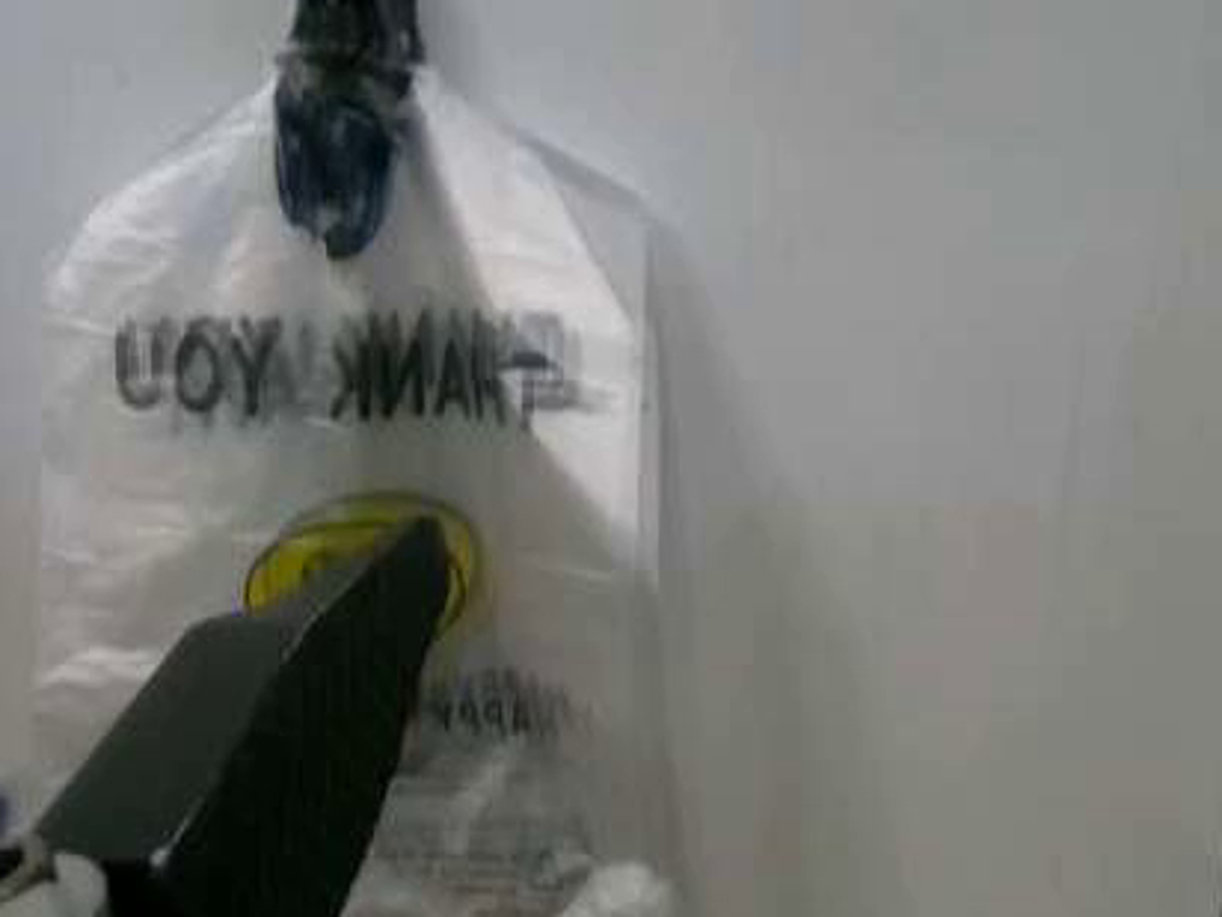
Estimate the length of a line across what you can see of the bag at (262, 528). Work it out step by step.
Actual size ≈ 31.1 cm
Edges: (42, 537), (653, 514)
Apparent size = √((653 − 42)² + (537 − 514)²) = 611 px
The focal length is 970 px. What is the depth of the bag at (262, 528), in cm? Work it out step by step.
Distance = focal length × actual size ÷ apparent size = 970 × 31.1 ÷ 611 = 49.4 cm
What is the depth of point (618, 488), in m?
0.47
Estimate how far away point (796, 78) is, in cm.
52.0
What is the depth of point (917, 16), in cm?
51.9
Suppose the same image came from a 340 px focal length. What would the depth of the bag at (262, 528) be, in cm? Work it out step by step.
Distance = focal length × actual size ÷ apparent size = 340 × 31.1 ÷ 611 = 17.3 cm
